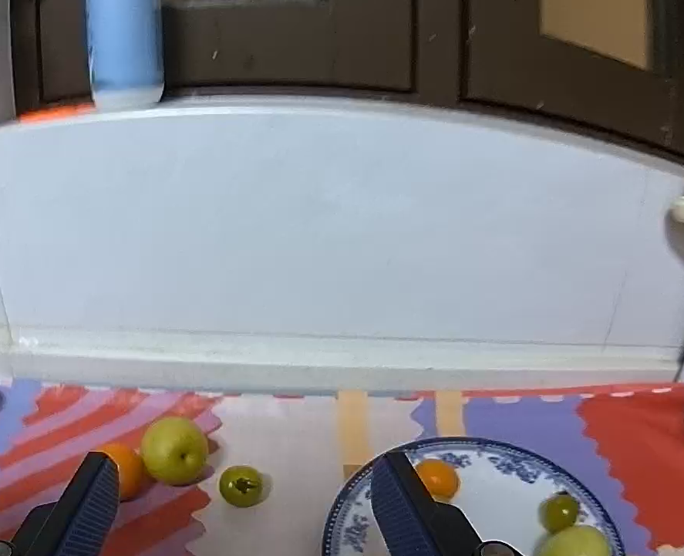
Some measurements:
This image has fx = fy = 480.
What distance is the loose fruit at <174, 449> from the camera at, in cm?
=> 28.5
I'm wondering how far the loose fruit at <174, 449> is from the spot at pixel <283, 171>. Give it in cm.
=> 21.1
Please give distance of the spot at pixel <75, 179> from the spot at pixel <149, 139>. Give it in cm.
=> 7.0
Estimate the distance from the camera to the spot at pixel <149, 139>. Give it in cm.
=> 32.0
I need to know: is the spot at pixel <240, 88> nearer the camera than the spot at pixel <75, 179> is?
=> No.
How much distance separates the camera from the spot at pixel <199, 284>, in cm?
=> 36.9
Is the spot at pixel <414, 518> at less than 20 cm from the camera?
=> Yes.
